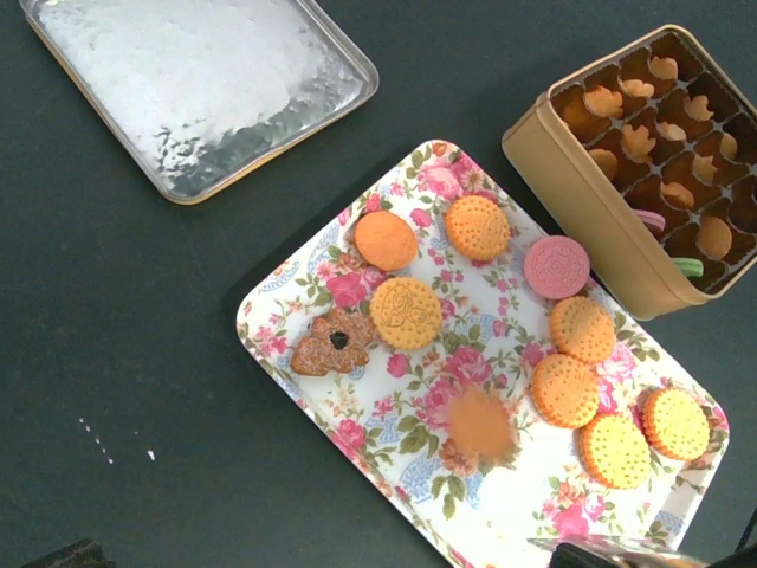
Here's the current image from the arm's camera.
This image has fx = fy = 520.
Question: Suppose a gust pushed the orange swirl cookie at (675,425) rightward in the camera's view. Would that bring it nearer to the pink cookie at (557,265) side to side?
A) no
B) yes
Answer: A)

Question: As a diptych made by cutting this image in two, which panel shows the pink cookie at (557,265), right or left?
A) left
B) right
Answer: B)

